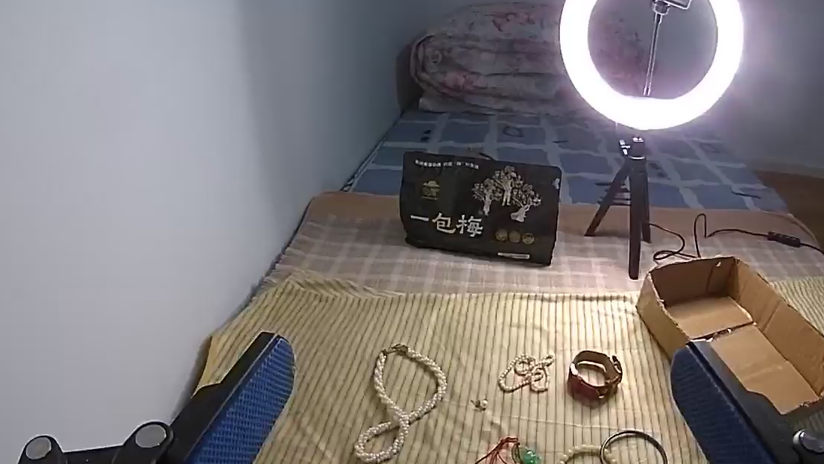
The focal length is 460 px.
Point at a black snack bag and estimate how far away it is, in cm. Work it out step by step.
Pixel: (474, 205)
Edge pixels: (399, 197), (557, 216)
Span in the image = √((557 - 399)² + (216 - 197)²) = 159 px
Actual span ≈ 23.6 cm
Depth = focal length · actual span / span in the image = 460 · 23.6 / 159 = 68.3 cm
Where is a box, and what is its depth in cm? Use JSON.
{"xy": [776, 353], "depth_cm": 48.4}
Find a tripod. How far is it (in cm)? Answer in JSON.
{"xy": [631, 178], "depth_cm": 64.8}
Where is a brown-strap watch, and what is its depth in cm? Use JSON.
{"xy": [586, 390], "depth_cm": 45.1}
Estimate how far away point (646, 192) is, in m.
0.685
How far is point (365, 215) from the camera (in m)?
0.785
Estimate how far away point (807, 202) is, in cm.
166.7
